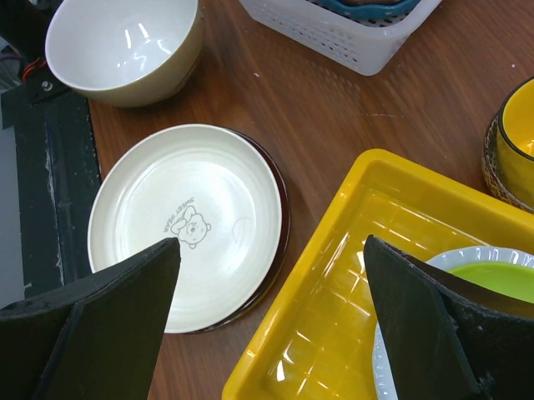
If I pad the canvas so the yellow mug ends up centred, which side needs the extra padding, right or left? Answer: right
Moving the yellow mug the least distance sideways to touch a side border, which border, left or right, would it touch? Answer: right
